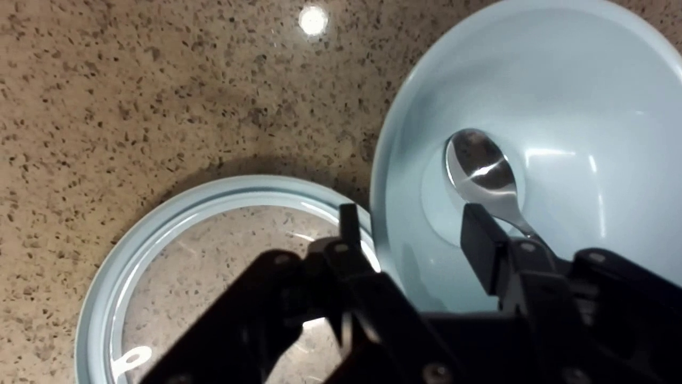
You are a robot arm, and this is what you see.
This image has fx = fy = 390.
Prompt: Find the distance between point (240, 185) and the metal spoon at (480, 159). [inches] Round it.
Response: 6

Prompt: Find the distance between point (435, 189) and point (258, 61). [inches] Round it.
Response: 5

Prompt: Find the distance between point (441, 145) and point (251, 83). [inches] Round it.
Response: 5

